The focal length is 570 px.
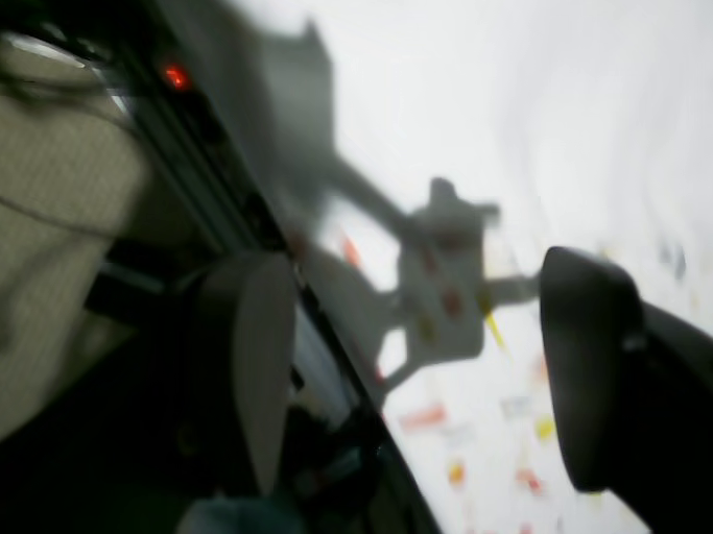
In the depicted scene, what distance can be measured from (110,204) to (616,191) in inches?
30.32

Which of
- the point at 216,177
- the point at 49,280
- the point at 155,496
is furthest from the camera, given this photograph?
the point at 49,280

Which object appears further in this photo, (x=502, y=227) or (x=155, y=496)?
(x=502, y=227)

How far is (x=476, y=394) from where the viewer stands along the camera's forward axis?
0.238m

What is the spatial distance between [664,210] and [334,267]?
14.5cm

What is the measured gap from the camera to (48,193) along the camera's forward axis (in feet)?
2.718

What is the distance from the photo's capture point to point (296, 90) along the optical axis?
0.615 feet

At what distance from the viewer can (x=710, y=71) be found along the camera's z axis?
0.736 feet

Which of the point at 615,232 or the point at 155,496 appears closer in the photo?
the point at 155,496

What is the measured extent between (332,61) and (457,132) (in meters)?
0.050

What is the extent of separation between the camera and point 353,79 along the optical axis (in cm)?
19.1

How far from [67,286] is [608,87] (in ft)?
2.728

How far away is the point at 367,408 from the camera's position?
0.746ft

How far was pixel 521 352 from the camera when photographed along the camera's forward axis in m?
0.239

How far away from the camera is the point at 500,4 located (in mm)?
196

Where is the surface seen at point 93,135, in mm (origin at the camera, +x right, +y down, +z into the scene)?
(-354, -177, 824)

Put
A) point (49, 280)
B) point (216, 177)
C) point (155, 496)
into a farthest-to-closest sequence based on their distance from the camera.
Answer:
1. point (49, 280)
2. point (216, 177)
3. point (155, 496)

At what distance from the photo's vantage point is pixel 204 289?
87 mm

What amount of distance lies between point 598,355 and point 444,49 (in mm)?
139

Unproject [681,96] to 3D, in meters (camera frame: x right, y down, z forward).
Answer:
(0.131, -0.069, 0.224)

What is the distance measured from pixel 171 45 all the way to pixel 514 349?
16.8 cm

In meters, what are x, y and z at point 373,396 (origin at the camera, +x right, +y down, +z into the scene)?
(0.007, 0.052, 0.226)
